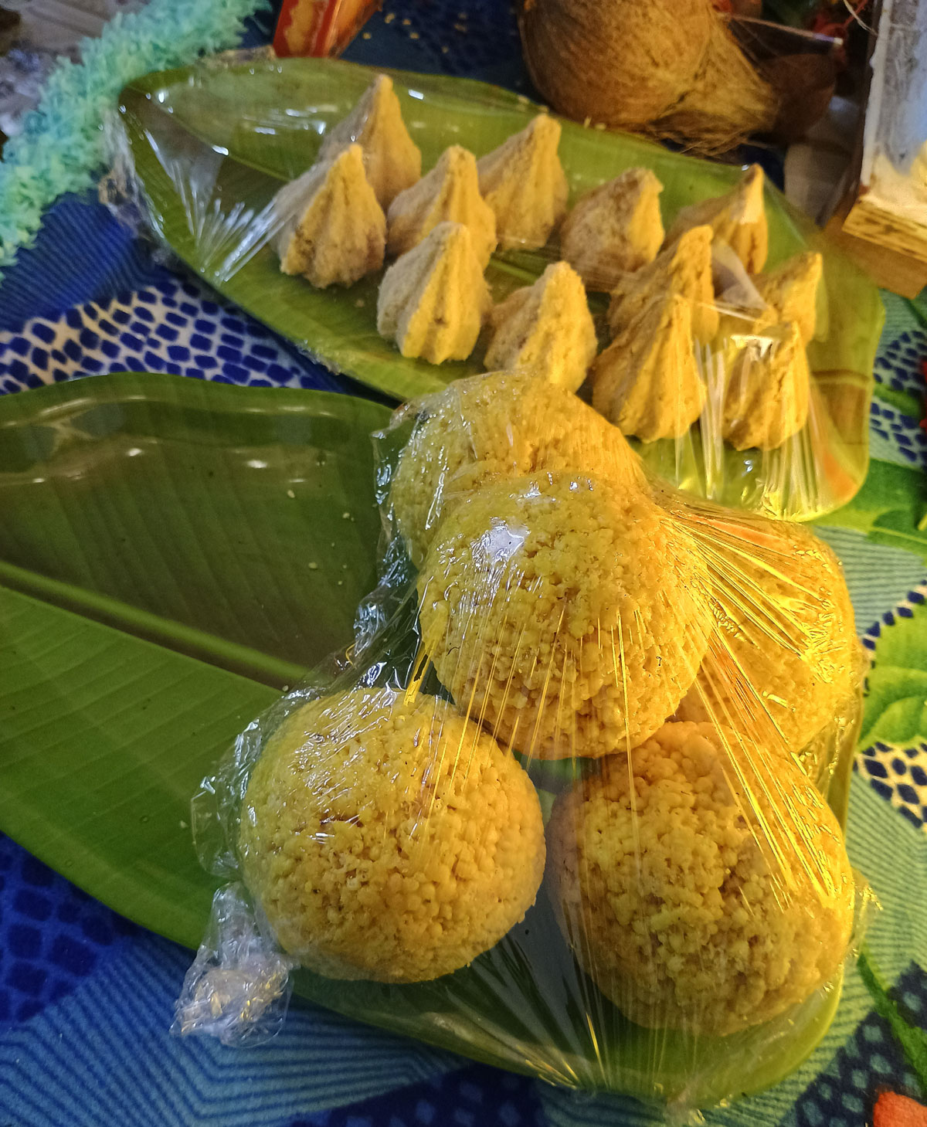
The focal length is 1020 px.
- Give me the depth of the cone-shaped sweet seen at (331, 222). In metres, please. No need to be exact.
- Depth: 0.35 metres.
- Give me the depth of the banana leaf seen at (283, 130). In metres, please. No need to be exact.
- Depth: 0.39 metres.
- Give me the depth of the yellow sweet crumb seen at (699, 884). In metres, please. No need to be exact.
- Depth: 0.21 metres.
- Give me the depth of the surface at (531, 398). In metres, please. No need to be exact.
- Depth: 0.26 metres.
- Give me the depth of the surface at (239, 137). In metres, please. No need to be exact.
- Depth: 0.39 metres.
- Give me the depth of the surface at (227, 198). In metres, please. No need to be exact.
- Depth: 0.37 metres.
